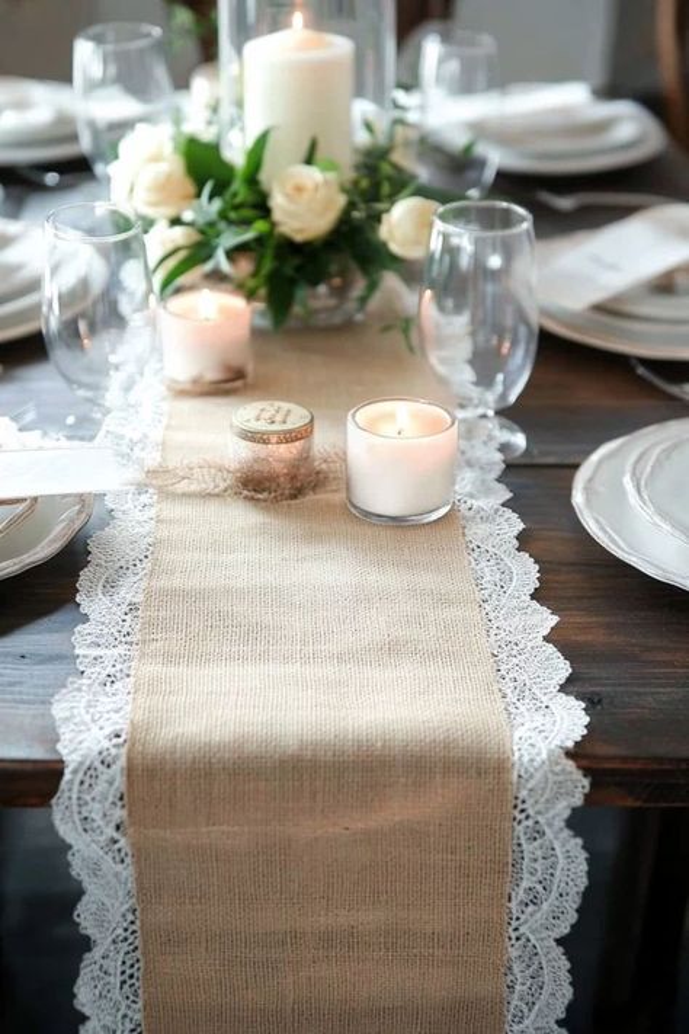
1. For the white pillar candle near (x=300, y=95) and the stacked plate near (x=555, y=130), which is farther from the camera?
The stacked plate.
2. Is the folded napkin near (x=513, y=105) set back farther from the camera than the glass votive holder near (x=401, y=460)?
Yes.
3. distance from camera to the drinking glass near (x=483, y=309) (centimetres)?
Around 129.9 centimetres.
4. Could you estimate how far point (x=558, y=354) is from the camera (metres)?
Around 1.450 metres.
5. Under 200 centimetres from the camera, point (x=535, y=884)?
Yes.
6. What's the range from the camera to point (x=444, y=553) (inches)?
Around 47.6 inches.
